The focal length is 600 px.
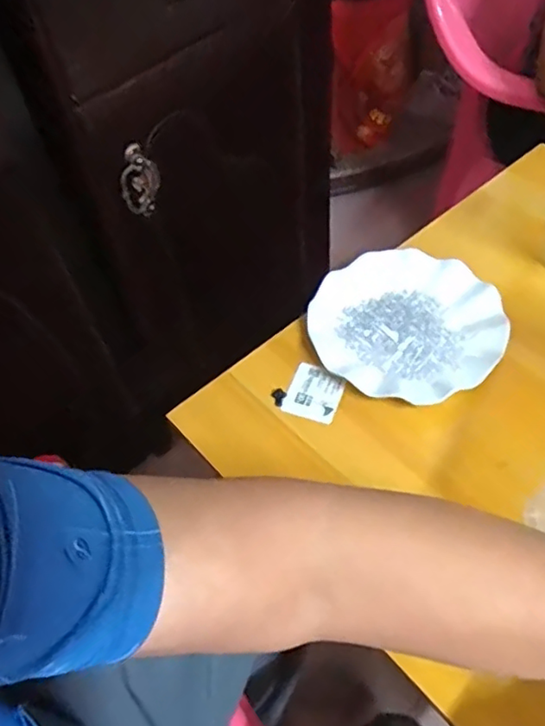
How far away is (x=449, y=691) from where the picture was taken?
0.408m

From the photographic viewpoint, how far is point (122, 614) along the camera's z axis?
0.692 ft

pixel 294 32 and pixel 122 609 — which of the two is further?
pixel 294 32

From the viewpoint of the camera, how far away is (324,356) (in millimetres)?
570

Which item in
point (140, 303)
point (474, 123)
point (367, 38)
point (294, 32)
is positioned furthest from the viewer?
point (367, 38)

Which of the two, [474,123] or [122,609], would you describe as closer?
[122,609]

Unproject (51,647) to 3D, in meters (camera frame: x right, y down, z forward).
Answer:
(-0.074, 0.096, 0.199)

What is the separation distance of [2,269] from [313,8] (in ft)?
1.574

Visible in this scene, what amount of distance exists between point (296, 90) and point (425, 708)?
2.822ft

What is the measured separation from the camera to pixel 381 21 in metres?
1.288

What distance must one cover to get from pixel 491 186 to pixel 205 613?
645 millimetres

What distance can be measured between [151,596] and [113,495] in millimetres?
40

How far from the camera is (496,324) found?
573 mm

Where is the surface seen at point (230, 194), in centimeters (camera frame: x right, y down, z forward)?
(-6.1, -24.1, 85.3)

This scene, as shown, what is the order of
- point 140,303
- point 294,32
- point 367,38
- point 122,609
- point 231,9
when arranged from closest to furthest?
point 122,609 → point 231,9 → point 294,32 → point 140,303 → point 367,38

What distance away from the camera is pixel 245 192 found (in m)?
0.869

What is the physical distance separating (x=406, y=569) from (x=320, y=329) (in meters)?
0.345

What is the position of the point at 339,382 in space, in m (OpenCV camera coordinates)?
(0.063, 0.019, 0.569)

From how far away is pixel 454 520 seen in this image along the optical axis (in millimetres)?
283

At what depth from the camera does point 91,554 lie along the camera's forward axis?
211 millimetres

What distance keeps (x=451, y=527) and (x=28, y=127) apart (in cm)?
52.9

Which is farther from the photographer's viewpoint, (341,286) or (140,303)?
(140,303)

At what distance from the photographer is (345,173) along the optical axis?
1.494m
